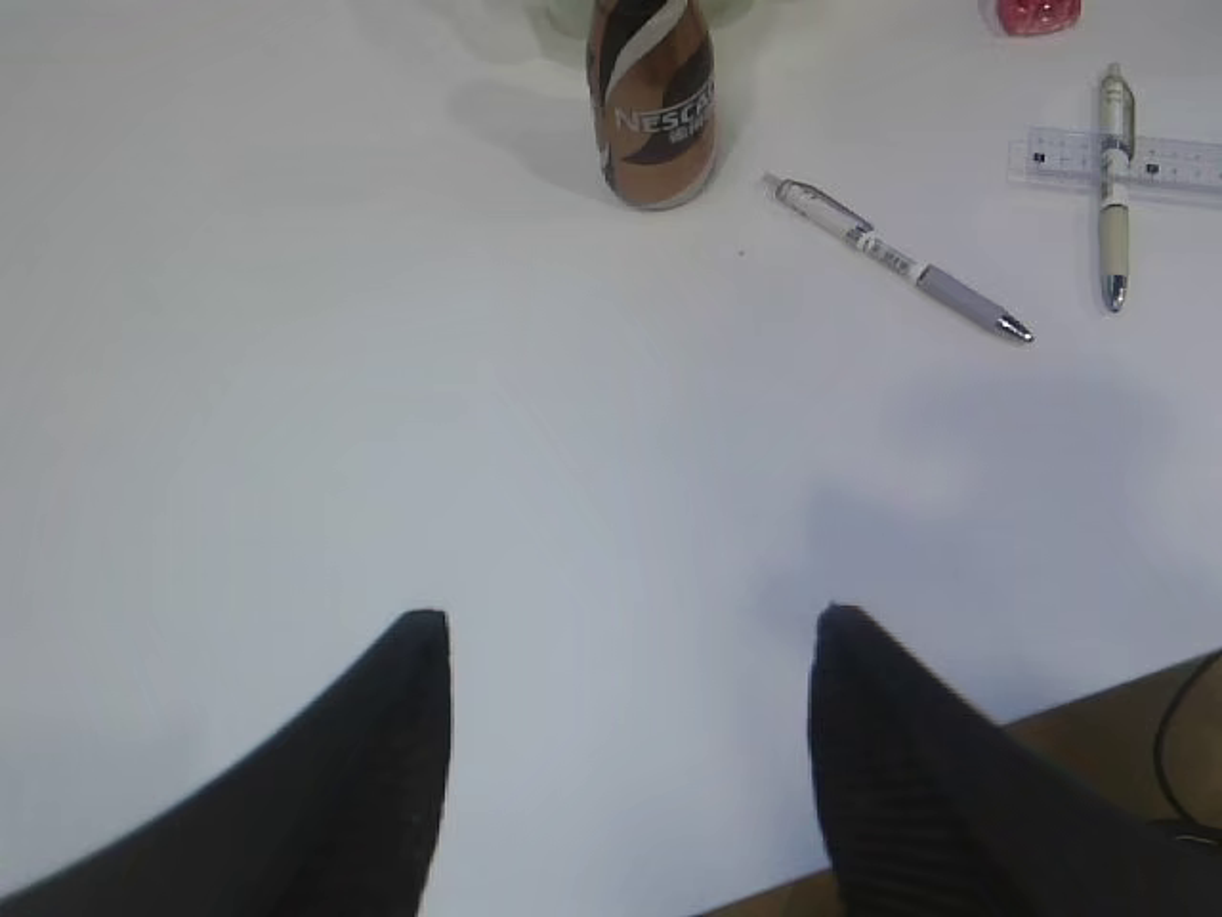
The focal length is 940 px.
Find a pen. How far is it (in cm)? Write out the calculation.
Location: (804, 199)
Endpoints: (765, 174), (1030, 341)
Span in pixels = sqrt((1030 - 765)**2 + (341 - 174)**2) = 313 px
Actual span ~ 15.1 cm
Depth = focal length * actual span / span in pixels = 940 * 15.1 / 313 = 45.3 cm
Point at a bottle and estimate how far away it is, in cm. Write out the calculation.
Location: (652, 48)
Endpoints: (592, 106), (712, 102)
Span in pixels = sqrt((712 - 592)**2 + (106 - 102)**2) = 120 px
Actual span ~ 5.4 cm
Depth = focal length * actual span / span in pixels = 940 * 5.4 / 120 = 42.3 cm
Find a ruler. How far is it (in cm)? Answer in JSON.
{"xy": [1173, 170], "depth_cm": 43.9}
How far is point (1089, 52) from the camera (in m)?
0.486
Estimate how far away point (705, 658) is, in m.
0.370
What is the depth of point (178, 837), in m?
0.071
